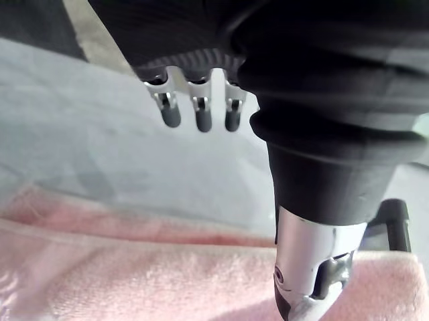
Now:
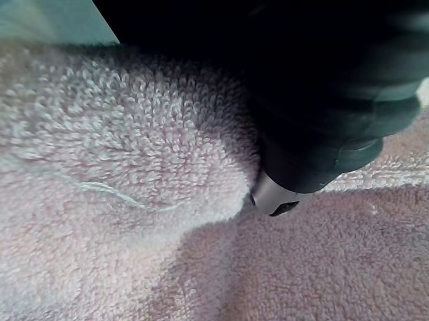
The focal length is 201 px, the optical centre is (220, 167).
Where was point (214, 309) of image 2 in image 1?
out of view
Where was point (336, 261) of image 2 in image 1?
out of view
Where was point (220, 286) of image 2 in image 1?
out of view
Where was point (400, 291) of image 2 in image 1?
out of view
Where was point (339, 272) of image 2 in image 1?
out of view
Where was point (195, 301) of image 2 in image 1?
out of view
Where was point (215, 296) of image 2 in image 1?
out of view
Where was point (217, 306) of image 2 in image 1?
out of view
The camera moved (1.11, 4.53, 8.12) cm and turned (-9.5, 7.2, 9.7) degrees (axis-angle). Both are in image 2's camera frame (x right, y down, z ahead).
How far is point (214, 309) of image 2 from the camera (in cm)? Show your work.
Same point in image 1: out of view, so can't triangulate
Estimated depth ≈ 9.4 cm
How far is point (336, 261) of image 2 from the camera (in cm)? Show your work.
Same point in image 1: out of view, so can't triangulate
Estimated depth ≈ 9.4 cm
